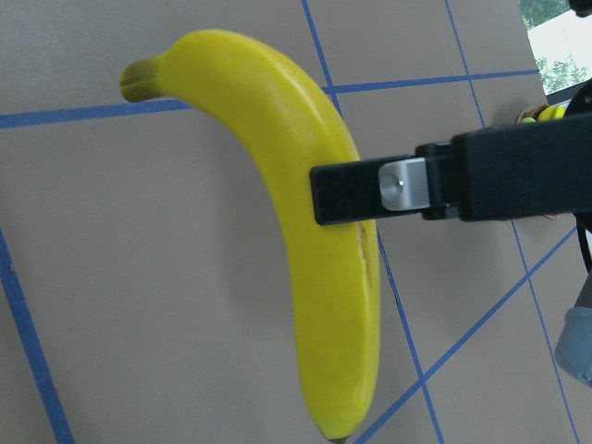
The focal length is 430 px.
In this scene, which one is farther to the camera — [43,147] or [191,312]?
[191,312]

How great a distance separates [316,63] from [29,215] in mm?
374

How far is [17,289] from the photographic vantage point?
0.983ft

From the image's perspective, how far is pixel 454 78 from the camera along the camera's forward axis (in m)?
0.775

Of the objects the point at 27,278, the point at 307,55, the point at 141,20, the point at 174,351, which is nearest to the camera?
the point at 27,278

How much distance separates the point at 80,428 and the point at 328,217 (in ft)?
0.897

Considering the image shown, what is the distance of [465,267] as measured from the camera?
2.273 ft

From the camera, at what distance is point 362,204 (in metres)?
0.152

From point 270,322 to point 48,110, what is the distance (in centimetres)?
27.0

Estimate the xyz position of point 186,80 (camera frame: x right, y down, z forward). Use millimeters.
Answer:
(-45, -59, 175)

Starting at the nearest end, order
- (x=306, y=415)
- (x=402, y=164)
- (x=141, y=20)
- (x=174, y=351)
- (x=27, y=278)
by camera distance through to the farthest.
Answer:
(x=402, y=164), (x=27, y=278), (x=174, y=351), (x=141, y=20), (x=306, y=415)

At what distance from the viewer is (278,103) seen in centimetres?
16.3

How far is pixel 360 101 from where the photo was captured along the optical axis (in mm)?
586

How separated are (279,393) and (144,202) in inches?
8.90

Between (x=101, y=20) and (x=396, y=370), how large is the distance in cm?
49.8

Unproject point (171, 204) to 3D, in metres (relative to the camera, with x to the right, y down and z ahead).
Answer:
(-0.111, -0.017, 0.384)

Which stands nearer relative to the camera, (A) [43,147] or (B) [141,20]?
(A) [43,147]

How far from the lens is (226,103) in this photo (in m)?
0.170

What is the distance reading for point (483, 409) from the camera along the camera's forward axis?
66.0cm

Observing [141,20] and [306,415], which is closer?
[141,20]

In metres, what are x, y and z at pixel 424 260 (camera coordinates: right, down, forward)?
(0.185, 0.053, 0.620)

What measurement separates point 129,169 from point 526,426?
76.7cm

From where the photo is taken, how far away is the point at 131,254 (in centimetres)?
35.5
